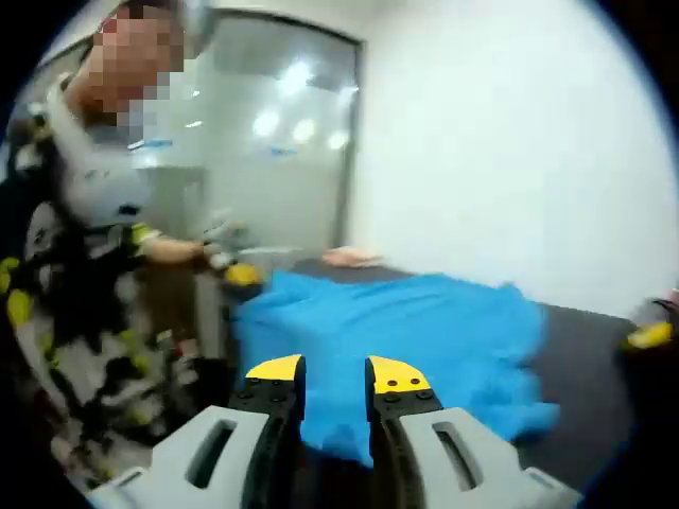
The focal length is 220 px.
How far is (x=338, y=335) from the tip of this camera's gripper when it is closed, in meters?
0.181

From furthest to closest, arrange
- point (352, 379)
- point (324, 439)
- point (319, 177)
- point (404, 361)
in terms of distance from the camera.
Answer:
1. point (319, 177)
2. point (404, 361)
3. point (352, 379)
4. point (324, 439)

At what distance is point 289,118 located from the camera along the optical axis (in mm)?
1039

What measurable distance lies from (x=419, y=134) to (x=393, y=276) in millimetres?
592

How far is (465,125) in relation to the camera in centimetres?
60.3

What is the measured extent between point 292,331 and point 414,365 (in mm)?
172

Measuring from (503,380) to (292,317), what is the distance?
0.316 m

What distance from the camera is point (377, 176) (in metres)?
1.025

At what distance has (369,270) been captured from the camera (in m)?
0.888

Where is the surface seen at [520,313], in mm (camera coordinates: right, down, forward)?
(380, 123, 342)

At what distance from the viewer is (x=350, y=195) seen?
120.4 centimetres

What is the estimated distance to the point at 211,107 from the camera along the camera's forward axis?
0.813m

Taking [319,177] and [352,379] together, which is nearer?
[352,379]

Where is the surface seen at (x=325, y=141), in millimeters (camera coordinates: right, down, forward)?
(-75, -649, 1174)

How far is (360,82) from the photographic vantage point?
3.679 ft

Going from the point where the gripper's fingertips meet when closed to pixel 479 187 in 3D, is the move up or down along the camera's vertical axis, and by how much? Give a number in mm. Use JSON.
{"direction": "up", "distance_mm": 271}

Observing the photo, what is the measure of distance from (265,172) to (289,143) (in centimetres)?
20.5

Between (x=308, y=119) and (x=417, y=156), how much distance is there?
67.5 centimetres

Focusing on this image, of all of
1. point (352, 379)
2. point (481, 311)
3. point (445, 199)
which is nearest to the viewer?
point (352, 379)

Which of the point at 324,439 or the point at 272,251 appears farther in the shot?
the point at 272,251

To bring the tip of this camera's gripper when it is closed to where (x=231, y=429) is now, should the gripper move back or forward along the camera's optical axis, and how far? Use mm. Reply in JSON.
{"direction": "back", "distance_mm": 79}

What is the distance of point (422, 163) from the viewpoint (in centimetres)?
78.8

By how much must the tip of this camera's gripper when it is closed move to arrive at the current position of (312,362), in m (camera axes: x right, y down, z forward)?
(-0.040, 0.064, 0.101)

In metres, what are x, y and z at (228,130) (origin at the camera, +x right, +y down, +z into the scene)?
(-0.543, -0.613, 0.894)

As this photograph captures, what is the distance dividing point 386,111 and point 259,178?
0.727 meters

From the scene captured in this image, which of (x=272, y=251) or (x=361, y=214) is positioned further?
(x=361, y=214)

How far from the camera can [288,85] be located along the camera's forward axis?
3.246 feet
